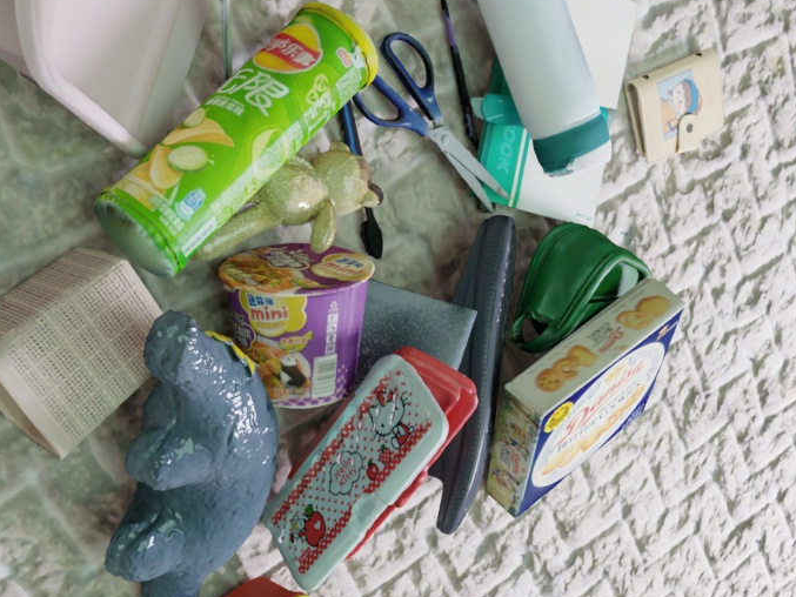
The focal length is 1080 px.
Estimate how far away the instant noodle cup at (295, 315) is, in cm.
79.7
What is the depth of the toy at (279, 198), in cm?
79.2
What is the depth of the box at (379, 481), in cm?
80.6
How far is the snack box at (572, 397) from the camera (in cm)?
96.1
